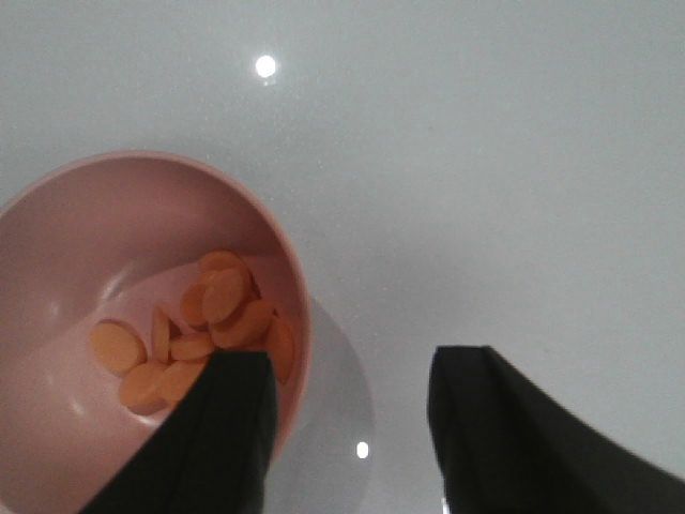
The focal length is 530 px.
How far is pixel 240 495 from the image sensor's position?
0.268 feet

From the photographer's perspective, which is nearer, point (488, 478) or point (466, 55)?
point (488, 478)

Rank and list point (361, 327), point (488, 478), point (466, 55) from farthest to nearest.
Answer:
point (466, 55) → point (361, 327) → point (488, 478)

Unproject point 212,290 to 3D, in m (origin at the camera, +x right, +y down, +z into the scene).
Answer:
(-0.054, 0.020, 0.222)

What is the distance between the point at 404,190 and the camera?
0.248 meters

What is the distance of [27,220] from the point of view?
200mm

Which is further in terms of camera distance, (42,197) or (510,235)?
(510,235)

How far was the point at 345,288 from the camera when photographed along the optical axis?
24.1 centimetres

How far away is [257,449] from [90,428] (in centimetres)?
16.4

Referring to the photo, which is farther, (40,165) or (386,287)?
(40,165)

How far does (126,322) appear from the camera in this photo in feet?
0.755

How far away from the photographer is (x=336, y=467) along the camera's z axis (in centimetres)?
22.6

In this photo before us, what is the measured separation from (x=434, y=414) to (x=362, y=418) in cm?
12.7

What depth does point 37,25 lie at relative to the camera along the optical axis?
28.4cm

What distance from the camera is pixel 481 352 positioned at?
0.353 feet

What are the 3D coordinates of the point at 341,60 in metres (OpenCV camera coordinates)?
(0.001, -0.091, 0.263)

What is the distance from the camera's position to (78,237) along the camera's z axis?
0.676 ft

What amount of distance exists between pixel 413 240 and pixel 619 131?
0.351 ft

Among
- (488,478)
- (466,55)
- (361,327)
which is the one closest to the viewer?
(488,478)

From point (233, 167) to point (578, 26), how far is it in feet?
0.591

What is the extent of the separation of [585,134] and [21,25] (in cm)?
29.5

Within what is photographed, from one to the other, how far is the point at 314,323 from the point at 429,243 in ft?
0.211

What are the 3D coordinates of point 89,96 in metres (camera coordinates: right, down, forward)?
(-0.127, -0.075, 0.270)
